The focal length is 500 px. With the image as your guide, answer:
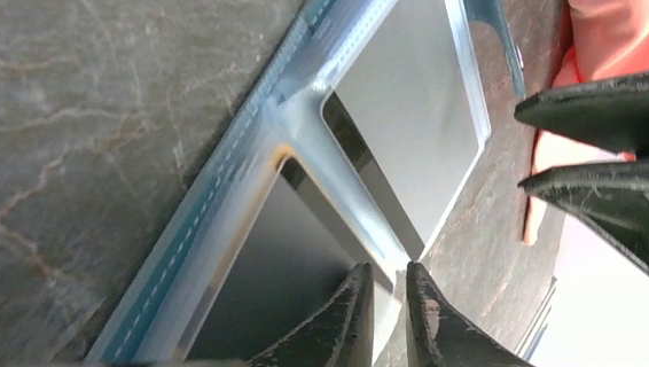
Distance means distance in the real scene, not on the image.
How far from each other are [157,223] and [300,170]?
0.104 feet

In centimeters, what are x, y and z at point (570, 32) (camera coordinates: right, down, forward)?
(18.0, -11.1, 34.8)

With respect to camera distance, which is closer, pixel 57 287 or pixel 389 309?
pixel 57 287

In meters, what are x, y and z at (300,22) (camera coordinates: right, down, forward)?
(-0.005, -0.037, 0.119)

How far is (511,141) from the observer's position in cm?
29.0

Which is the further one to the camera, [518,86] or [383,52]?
[518,86]

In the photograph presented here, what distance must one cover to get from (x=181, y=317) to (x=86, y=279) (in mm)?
18

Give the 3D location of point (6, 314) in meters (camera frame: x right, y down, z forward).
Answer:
(-0.049, 0.020, 0.082)

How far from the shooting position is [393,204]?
148 mm

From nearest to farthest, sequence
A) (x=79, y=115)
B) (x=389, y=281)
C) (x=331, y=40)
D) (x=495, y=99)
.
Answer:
1. (x=79, y=115)
2. (x=331, y=40)
3. (x=389, y=281)
4. (x=495, y=99)

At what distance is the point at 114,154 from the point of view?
0.091m

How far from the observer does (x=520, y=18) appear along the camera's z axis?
0.247 meters

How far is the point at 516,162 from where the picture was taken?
308 millimetres

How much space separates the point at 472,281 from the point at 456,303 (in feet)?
0.078

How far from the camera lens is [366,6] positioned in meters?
0.115

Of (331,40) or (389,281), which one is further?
(389,281)

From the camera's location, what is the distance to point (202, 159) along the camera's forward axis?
106mm

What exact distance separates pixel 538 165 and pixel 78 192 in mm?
323

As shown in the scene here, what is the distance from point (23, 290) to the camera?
0.274 ft

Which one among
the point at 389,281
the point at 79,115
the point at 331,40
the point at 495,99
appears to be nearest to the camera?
the point at 79,115

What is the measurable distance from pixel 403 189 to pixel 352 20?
56 mm

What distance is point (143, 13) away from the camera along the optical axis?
90 millimetres

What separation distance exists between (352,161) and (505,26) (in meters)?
0.148
